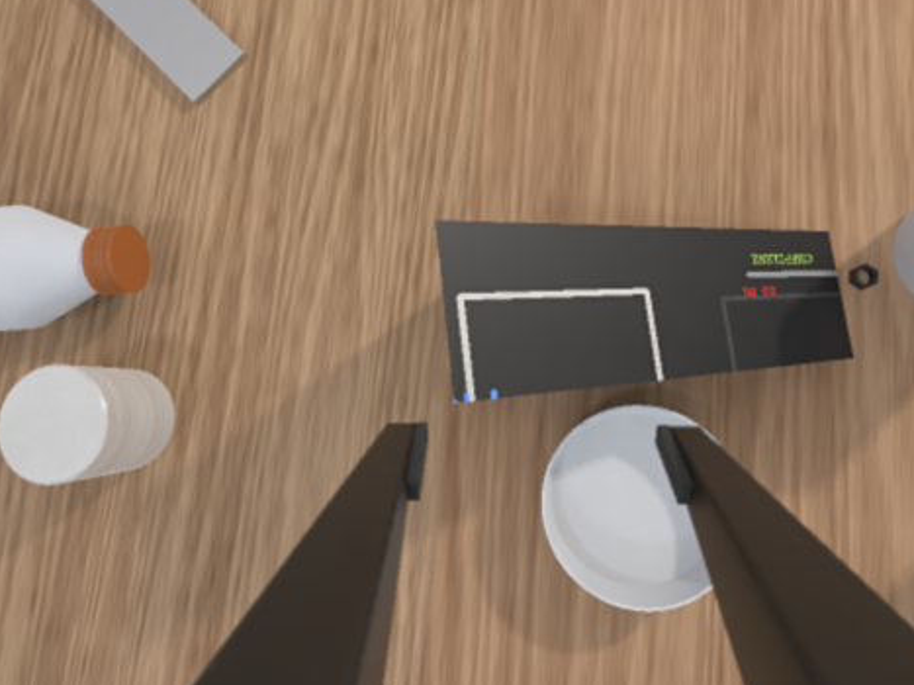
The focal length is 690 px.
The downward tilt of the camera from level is 82°.
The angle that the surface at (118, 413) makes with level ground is 90°.
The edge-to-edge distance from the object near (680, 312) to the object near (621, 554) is 0.009m.
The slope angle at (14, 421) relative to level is 0°.
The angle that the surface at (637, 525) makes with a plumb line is 90°.
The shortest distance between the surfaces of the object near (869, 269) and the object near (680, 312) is 0.004m.
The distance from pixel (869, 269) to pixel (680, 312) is 0.102m.
